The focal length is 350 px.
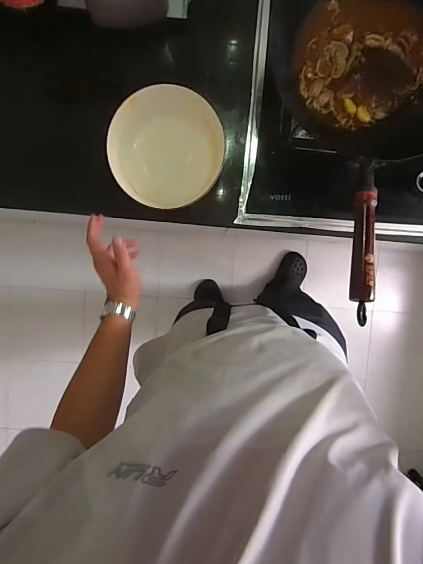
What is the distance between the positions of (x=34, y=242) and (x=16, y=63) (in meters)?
1.320

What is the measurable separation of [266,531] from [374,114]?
62.6 centimetres

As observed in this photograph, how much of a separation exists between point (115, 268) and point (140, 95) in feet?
0.974

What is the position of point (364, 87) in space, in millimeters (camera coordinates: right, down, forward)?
(255, -324, 583)

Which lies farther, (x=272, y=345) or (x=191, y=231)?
(x=191, y=231)

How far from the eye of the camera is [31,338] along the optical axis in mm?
2083

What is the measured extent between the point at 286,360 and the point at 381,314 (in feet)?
4.407

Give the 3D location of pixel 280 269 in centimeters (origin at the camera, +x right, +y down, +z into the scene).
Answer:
(28.7, -5.0, 144.4)

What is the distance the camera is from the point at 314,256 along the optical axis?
57.51 inches

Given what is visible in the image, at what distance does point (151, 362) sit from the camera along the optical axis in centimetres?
57.5

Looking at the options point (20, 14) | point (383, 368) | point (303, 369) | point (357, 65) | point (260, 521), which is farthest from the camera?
point (383, 368)

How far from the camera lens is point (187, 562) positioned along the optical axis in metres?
0.198

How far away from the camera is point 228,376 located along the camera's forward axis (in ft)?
1.210

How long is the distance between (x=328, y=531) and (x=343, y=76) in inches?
24.57

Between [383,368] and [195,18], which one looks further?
[383,368]

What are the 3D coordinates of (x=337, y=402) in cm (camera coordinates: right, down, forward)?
(12.7, 12.2, 35.3)

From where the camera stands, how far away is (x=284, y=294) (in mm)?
1003

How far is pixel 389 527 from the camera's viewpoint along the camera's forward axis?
0.227 m

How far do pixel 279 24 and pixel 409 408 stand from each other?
5.249 feet

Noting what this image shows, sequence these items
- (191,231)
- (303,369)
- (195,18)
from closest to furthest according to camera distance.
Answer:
(303,369) < (195,18) < (191,231)

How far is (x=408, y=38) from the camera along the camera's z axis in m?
0.566

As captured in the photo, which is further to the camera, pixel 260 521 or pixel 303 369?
pixel 303 369

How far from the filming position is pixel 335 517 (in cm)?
22.9
